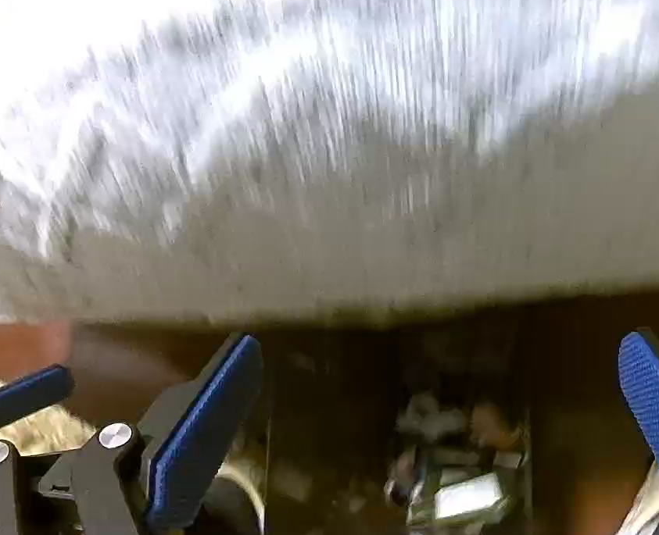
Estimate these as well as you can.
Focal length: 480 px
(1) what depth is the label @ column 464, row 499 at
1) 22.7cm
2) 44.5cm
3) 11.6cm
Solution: 2
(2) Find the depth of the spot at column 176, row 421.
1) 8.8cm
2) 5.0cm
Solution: 1
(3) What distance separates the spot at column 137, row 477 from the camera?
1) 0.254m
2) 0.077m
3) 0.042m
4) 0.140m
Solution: 2
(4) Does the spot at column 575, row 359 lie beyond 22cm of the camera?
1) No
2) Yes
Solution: 2
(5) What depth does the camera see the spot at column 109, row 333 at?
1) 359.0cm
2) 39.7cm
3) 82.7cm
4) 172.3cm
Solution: 3
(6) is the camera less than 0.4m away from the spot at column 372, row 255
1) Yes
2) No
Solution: 1
